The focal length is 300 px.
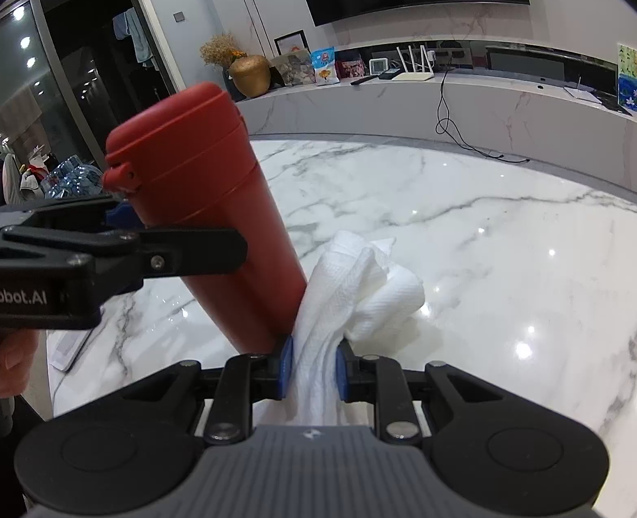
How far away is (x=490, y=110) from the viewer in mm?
1037

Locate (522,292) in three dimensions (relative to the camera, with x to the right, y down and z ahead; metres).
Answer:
(0.152, 0.023, 0.190)

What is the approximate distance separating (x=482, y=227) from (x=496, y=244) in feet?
0.08

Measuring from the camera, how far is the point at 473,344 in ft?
0.57

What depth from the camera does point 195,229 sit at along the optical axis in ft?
0.35

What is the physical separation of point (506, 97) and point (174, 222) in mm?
1344

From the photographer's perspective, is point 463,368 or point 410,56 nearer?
point 463,368

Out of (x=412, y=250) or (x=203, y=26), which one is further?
(x=203, y=26)

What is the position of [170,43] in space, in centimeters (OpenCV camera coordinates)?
(-123.3, -183.0, 186.9)

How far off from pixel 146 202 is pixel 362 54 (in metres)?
1.87

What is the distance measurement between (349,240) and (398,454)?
11.3cm

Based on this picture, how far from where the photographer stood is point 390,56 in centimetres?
137.8

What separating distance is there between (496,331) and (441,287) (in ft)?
0.18

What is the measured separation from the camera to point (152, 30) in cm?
173.3

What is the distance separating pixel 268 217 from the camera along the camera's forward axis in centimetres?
14.0

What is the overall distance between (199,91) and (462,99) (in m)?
1.36

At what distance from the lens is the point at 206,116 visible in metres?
0.10

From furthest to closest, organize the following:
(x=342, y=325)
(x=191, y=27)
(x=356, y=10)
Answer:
(x=191, y=27) → (x=356, y=10) → (x=342, y=325)

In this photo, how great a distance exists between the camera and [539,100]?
84.6cm

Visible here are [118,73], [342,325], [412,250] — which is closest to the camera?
[342,325]

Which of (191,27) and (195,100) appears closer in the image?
(195,100)

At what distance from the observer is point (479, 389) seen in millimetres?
70

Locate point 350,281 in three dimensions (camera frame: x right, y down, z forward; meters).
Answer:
(0.015, 0.010, 0.138)
